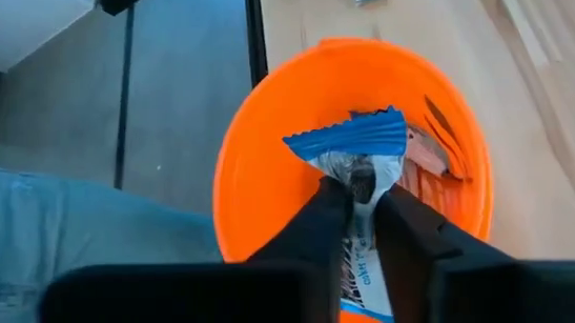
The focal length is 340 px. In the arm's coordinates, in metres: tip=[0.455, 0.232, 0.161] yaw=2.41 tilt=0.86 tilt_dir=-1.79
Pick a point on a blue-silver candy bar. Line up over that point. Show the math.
Blue-silver candy bar: pixel (353, 146)
Spot straight below the gripper: (361, 192)
Error right in the picture ≈ 0.003 m
Error up in the picture ≈ 0.011 m
Picture right, in the arm's axes = (cos(yaw), sin(yaw)) = (cos(2.41), sin(2.41)) = (-0.744, 0.668)
Picture up, in the arm's axes = (-sin(yaw), cos(yaw)) = (-0.668, -0.744)
Move = error right * picture right + error up * picture up = 0.003 * (-0.744, 0.668) + 0.011 * (-0.668, -0.744) = (-0.010, -0.006) m
Target = tip + move = (0.455, 0.232) + (-0.010, -0.006) = (0.445, 0.226) m
Distance to move = sqrt((-0.010)^2 + (-0.006)^2) = 0.012 m
Already lined up (within 0.02 m)? 0.012 < 0.02, so yes
